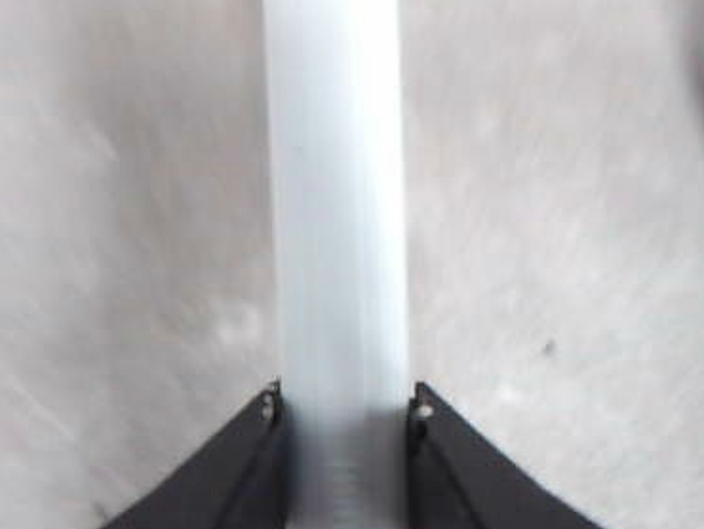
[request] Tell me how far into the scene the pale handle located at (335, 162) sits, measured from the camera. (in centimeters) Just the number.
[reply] 11.3
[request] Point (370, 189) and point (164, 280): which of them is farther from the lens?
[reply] point (164, 280)
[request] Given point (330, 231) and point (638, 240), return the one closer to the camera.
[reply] point (330, 231)
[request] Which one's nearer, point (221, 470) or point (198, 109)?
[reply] point (221, 470)
